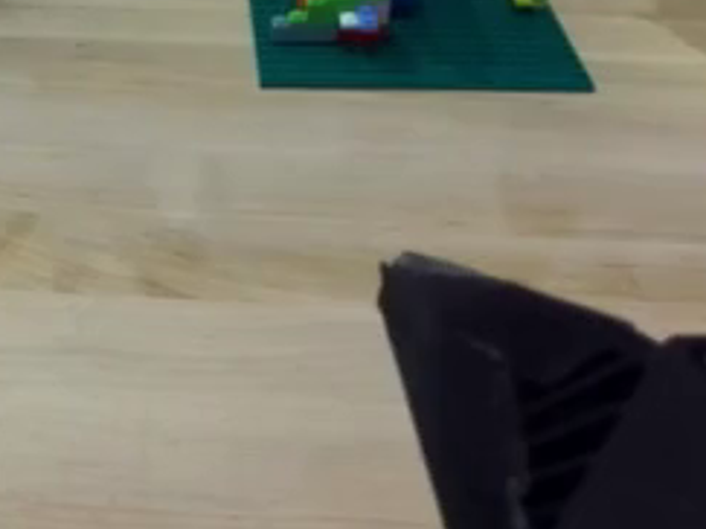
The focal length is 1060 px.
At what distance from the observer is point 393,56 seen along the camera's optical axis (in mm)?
535

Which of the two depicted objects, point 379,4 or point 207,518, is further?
point 379,4

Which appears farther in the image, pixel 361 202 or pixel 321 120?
pixel 321 120

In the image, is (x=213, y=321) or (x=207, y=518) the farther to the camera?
(x=213, y=321)

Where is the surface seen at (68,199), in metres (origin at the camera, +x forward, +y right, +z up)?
(0.429, -0.117, 0.027)

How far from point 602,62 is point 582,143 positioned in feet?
0.242

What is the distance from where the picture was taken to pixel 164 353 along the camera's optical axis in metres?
0.375

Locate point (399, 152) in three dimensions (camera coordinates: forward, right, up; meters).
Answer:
(0.480, 0.019, 0.050)

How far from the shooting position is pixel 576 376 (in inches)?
5.97

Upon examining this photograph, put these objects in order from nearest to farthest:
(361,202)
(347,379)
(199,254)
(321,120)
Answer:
(347,379) → (199,254) → (361,202) → (321,120)

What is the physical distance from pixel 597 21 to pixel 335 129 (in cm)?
17.8

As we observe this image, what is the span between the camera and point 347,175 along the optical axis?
46.5 cm

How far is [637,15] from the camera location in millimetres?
596

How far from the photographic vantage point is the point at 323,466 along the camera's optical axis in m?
0.351

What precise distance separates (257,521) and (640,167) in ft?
0.832

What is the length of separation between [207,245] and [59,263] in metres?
0.059

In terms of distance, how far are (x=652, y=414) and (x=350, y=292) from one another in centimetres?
27.4

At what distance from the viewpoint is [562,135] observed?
50.7cm

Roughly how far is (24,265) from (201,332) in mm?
76

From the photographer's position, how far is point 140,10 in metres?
0.547

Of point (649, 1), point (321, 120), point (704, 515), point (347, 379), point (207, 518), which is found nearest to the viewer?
point (704, 515)

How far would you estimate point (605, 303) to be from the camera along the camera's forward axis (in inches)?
16.86

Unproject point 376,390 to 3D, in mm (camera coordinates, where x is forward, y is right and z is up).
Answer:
(379, 7, -43)
